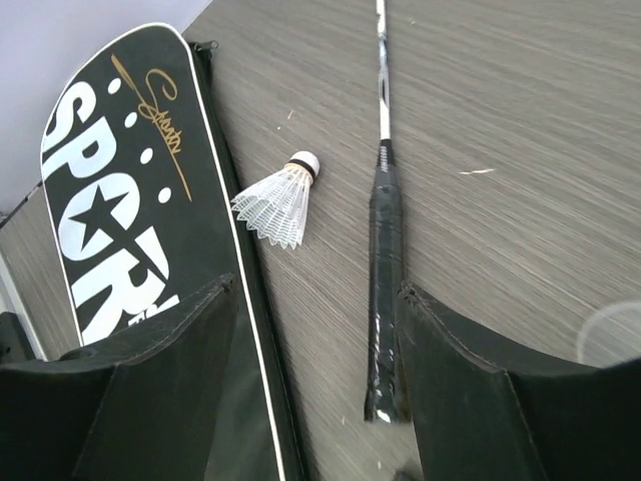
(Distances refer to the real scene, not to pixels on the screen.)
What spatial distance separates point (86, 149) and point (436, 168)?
39.6 cm

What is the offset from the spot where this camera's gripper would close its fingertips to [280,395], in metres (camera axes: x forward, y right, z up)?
(0.116, -0.025, -0.087)

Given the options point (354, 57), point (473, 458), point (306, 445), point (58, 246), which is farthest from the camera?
point (58, 246)

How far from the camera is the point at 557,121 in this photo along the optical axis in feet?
0.931

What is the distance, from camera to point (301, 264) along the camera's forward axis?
316mm

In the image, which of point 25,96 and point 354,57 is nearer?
point 354,57

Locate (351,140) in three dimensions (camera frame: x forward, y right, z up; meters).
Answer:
(0.343, 0.025, 0.087)

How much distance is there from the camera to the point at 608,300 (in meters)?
0.232

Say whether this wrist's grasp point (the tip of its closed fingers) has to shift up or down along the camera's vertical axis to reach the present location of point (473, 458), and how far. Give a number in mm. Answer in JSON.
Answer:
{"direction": "down", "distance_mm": 25}

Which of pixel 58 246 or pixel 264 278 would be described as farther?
pixel 58 246

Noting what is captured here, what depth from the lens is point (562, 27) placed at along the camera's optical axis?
0.311 metres

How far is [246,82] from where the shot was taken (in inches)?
16.61

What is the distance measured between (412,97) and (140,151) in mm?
286

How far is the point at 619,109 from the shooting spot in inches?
10.67

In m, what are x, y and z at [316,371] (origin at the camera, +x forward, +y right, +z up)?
(0.280, -0.004, -0.094)

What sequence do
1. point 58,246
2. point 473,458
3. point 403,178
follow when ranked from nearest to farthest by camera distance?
point 473,458 → point 403,178 → point 58,246

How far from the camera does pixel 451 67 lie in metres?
0.334

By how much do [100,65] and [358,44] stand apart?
34.4 centimetres

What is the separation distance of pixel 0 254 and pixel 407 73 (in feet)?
1.671

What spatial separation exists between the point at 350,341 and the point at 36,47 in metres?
0.524

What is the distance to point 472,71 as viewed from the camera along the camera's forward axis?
326 mm

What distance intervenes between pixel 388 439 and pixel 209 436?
0.165 metres

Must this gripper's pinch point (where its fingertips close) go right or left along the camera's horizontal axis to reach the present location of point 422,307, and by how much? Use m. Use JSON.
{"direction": "right", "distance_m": 0.032}

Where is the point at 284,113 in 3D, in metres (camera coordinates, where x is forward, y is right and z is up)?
(0.384, -0.036, 0.124)

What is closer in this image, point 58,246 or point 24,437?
point 24,437

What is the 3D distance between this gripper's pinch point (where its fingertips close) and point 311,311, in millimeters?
153

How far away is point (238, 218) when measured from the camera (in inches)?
12.79
